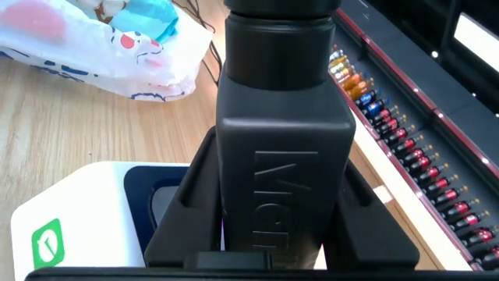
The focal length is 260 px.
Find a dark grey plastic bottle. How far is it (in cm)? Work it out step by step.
Position in the image: (286, 122)
Opposite edges: (217, 134), (353, 134)
Span in pixels = 353 − 217 = 136 px
True span ≈ 3.3 cm
Distance = focal length × true span ÷ span in pixels = 260 × 3.3 ÷ 136 = 6.3 cm
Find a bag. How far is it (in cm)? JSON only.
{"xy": [56, 40], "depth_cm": 15.2}
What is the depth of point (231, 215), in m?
0.08
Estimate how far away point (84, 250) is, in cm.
10.4
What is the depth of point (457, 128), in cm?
152.4
